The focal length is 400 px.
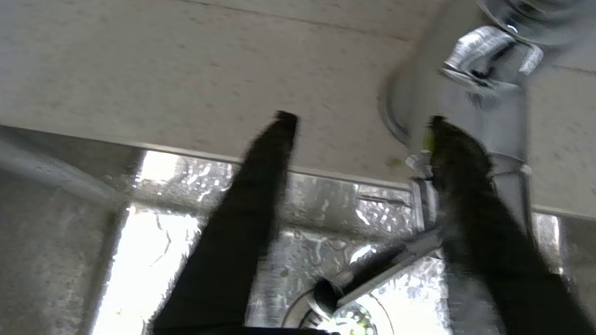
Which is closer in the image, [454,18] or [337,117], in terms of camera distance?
[454,18]

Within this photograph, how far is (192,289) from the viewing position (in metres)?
0.08

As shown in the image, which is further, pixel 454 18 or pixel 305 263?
pixel 305 263

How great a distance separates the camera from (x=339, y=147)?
210mm

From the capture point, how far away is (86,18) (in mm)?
221

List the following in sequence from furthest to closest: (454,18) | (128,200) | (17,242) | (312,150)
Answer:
(128,200) → (17,242) → (312,150) → (454,18)

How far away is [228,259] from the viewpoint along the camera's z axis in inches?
3.36

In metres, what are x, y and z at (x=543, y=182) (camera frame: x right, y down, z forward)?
(0.134, 0.008, 0.209)

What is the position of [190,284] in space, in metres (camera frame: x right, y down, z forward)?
(-0.021, 0.023, 0.080)

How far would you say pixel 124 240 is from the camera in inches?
15.28

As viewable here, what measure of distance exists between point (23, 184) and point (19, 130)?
69 mm

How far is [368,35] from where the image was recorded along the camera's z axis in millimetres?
223

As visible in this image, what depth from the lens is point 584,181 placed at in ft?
0.68

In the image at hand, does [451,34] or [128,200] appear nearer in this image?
[451,34]

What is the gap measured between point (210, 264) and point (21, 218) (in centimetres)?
25.0

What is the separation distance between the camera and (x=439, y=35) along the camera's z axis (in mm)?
142

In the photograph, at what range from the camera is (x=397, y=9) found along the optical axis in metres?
0.20

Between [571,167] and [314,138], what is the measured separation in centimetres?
14.2

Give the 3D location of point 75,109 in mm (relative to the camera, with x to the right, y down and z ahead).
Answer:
(-115, -30, 212)

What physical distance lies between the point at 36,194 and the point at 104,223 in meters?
0.10

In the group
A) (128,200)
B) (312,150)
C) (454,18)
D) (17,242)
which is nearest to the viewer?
(454,18)

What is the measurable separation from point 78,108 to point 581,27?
8.73 inches

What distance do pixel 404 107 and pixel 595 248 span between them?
208 mm
